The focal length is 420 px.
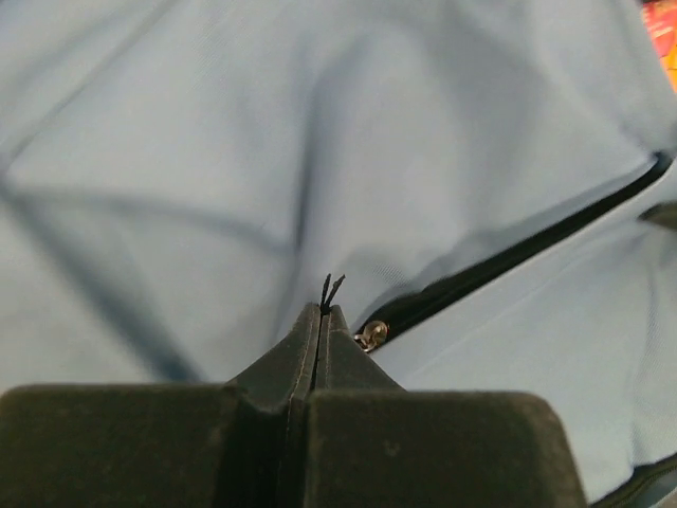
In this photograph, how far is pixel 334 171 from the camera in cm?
17.4

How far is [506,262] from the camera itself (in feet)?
0.69

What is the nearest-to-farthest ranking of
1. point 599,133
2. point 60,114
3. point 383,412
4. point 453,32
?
1. point 383,412
2. point 60,114
3. point 453,32
4. point 599,133

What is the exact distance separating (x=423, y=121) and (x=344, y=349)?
12.3cm

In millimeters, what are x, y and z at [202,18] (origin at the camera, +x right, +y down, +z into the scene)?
(-52, -89, 153)

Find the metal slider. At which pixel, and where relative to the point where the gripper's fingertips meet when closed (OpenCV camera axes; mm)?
(370, 336), offset (20, 18, 49)

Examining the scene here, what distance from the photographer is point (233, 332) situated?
176 mm

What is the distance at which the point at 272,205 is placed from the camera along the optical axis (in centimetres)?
17.0

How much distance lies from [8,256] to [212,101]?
9.2 centimetres

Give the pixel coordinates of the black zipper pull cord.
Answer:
(326, 297)

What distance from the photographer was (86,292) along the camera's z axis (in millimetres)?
160

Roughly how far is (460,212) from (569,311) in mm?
96

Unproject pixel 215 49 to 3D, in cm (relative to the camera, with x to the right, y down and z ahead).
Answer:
(-4.8, -8.0, 15.6)

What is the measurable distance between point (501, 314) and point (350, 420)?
0.691 feet

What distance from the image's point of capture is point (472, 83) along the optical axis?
183mm

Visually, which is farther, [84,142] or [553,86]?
[553,86]

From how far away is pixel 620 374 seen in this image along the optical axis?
24.7 centimetres

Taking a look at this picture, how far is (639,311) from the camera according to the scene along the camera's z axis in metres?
0.24
